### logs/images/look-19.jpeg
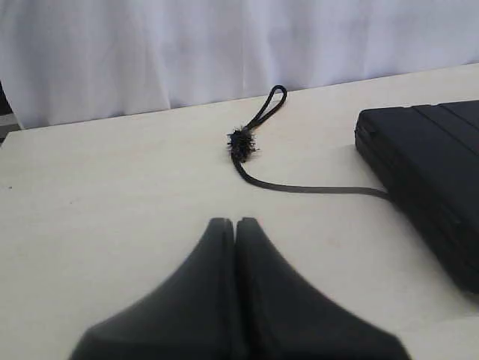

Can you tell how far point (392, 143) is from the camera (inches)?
Roughly 16.0 inches.
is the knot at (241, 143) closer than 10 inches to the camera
no
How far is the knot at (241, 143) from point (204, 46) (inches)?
I'd say 8.2 inches.
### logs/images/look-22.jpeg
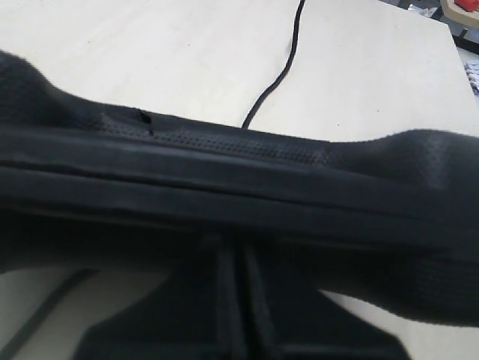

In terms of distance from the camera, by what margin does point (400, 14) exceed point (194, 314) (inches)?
26.7 inches, approximately.
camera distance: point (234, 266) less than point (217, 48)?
yes
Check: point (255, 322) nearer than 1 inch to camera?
no
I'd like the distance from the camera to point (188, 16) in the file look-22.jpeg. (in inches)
I'd say 21.7 inches.
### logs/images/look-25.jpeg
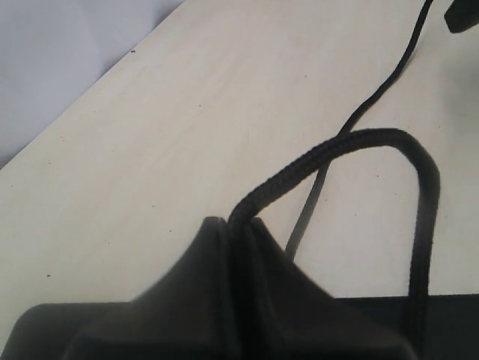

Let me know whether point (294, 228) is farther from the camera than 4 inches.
yes
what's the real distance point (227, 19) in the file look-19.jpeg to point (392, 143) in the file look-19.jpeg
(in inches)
~13.8 inches
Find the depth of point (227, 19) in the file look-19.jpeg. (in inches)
I'd say 24.0 inches.
